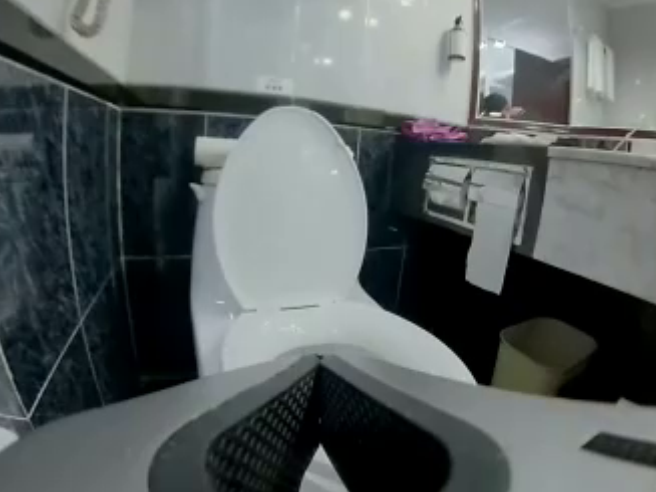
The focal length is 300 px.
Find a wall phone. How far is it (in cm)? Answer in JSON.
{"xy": [95, 5], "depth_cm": 32.7}
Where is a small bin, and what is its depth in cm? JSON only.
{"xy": [542, 354], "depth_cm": 76.0}
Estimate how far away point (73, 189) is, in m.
0.432
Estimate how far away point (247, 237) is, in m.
0.619
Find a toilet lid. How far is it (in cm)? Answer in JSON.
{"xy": [291, 193], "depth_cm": 66.8}
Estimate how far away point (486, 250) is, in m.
0.633
